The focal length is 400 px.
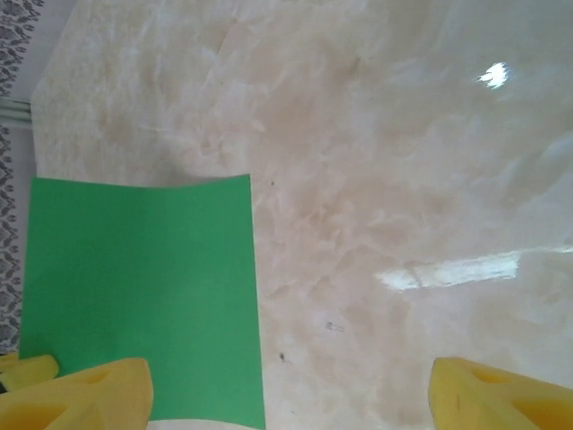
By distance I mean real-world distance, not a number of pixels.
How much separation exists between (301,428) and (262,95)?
228 mm

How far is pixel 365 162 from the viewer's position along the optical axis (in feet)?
0.723

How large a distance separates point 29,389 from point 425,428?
185mm

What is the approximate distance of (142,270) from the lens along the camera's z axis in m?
0.308

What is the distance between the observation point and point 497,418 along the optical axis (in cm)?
6.3

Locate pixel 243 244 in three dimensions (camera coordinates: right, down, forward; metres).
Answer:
(-0.032, 0.022, 0.296)

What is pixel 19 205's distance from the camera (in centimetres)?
73.0

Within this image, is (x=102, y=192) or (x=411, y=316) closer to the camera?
(x=411, y=316)

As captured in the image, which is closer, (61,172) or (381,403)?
(381,403)

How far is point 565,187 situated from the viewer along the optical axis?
153 mm

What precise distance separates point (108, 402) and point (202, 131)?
28.7cm

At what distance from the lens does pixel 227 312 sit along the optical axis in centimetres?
31.0

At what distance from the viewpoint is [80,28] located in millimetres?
556

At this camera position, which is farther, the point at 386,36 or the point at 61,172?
the point at 61,172

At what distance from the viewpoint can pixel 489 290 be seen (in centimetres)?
17.3

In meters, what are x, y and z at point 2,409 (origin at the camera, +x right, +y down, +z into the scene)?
(-0.049, 0.034, 0.067)

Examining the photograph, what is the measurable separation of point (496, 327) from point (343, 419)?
0.111m

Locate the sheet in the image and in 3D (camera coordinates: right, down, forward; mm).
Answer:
(139,295), at (-114, 62, 303)
